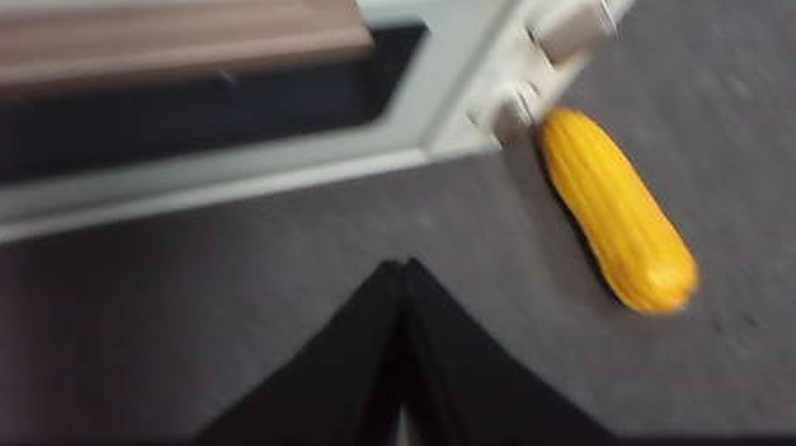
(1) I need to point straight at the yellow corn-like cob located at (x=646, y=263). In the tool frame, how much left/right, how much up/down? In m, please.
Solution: right 0.133, down 0.153
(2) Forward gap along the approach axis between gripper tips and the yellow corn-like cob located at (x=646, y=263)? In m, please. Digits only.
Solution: 0.277
